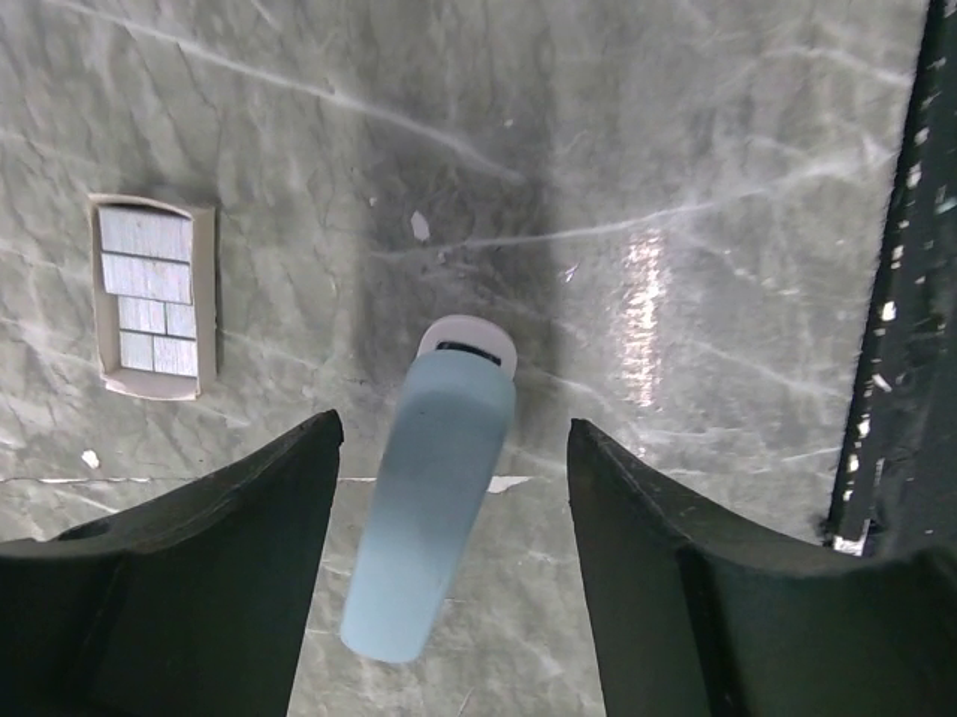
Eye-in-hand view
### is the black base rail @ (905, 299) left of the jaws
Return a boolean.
false

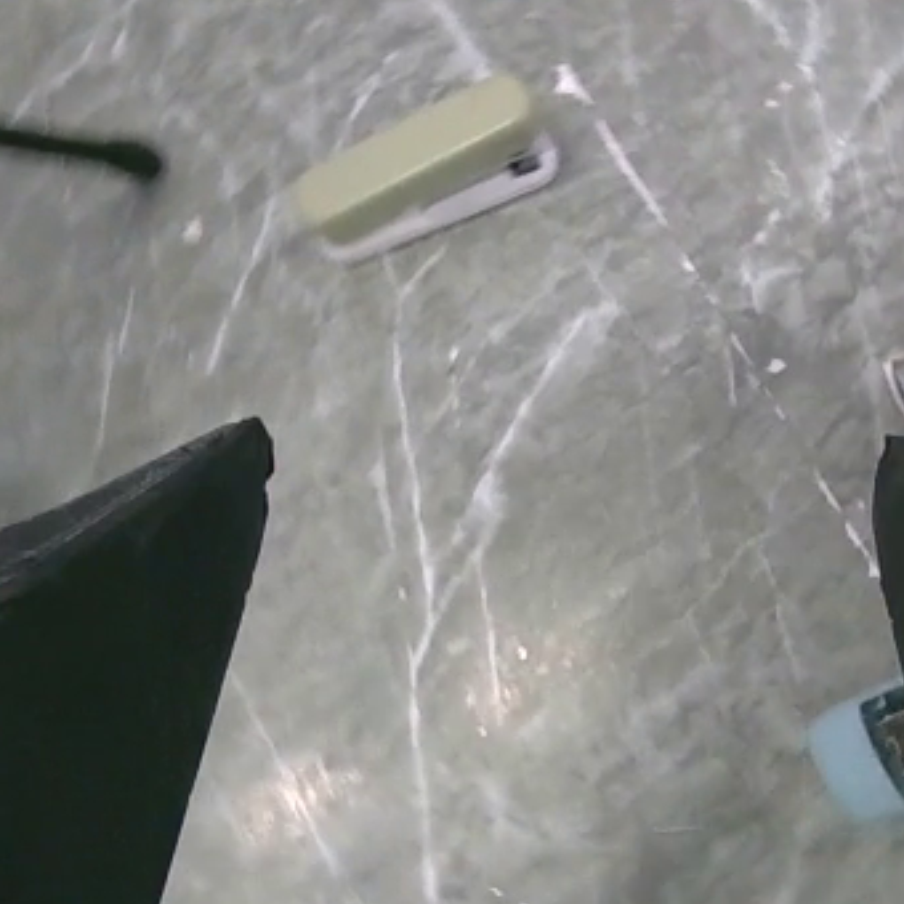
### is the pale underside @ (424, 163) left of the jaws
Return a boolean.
true

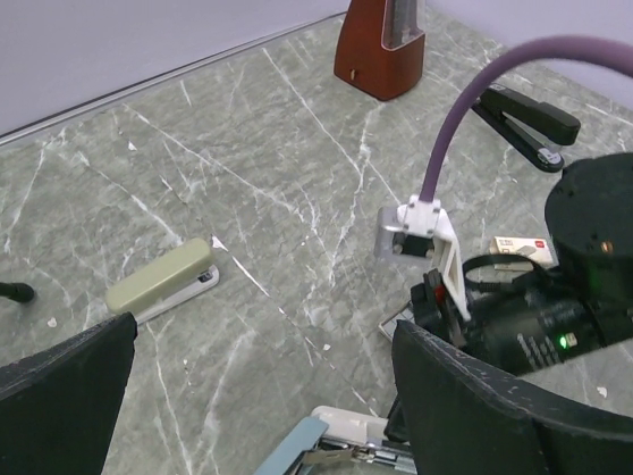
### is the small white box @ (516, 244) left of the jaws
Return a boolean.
false

